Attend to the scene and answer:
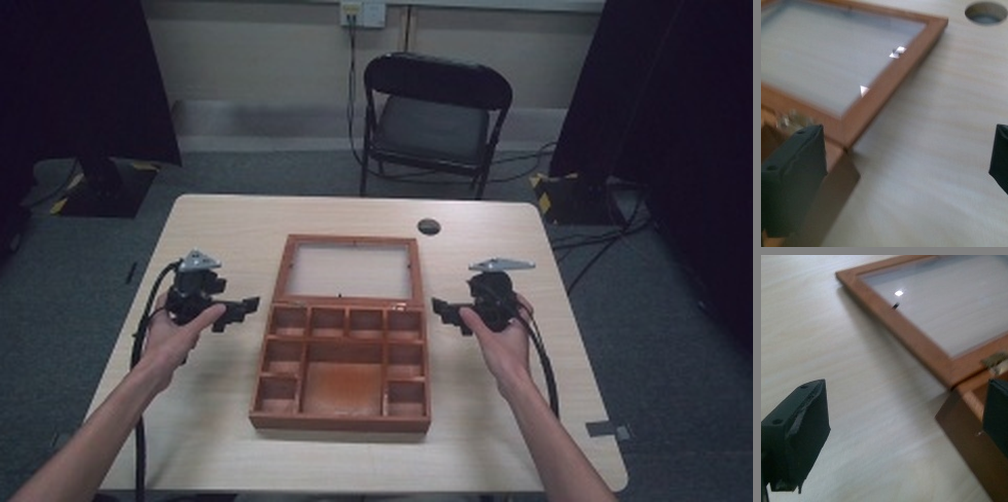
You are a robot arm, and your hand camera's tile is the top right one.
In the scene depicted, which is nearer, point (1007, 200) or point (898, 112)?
point (1007, 200)

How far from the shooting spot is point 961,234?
0.148 meters

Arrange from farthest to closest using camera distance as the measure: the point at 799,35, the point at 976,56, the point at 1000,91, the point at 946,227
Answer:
the point at 799,35
the point at 976,56
the point at 1000,91
the point at 946,227

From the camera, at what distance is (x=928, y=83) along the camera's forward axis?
0.220 m

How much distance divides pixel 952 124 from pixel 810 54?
0.184 metres

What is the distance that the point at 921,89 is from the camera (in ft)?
0.714

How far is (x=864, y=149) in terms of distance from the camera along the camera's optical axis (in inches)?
7.52

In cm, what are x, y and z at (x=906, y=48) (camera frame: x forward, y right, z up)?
(21.7, 2.2, 7.2)

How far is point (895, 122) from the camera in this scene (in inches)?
7.92

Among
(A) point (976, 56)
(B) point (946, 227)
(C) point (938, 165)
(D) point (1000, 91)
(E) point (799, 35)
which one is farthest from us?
(E) point (799, 35)

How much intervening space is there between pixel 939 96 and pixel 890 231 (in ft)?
0.408

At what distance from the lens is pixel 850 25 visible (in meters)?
0.287

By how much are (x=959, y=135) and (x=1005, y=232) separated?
7.6 cm

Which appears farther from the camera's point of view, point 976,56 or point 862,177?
point 976,56

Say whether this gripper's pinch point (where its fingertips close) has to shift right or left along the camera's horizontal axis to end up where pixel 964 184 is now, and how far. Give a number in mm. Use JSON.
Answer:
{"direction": "right", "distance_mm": 49}

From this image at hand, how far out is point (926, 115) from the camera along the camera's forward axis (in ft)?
0.659

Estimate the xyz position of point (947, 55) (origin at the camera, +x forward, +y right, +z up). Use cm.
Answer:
(23.8, 6.8, 7.3)

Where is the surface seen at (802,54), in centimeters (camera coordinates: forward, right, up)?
(26.9, -9.8, 8.3)

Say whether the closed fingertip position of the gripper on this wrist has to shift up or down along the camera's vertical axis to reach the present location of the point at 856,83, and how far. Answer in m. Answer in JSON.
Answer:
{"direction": "up", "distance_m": 0.047}

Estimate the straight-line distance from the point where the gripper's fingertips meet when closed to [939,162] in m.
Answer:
0.076

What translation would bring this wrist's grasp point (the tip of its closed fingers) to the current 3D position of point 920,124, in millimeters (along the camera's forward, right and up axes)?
(85, 21, 6)

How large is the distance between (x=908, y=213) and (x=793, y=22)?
11.38 inches

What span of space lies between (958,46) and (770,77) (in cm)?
21.1

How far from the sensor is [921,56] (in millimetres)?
211

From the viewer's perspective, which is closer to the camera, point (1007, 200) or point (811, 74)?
point (1007, 200)

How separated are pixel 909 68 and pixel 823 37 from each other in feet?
0.464

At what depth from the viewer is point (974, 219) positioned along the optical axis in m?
0.152
